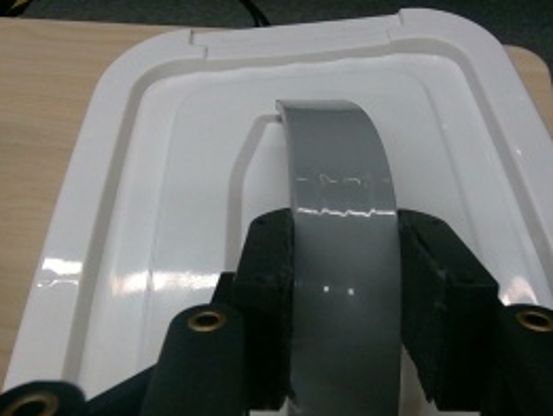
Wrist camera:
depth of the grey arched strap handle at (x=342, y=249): 10.1 cm
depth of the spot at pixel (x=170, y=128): 23.4 cm
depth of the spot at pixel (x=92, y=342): 18.0 cm
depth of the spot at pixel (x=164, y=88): 24.9 cm
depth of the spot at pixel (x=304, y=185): 11.6 cm
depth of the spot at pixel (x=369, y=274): 9.7 cm
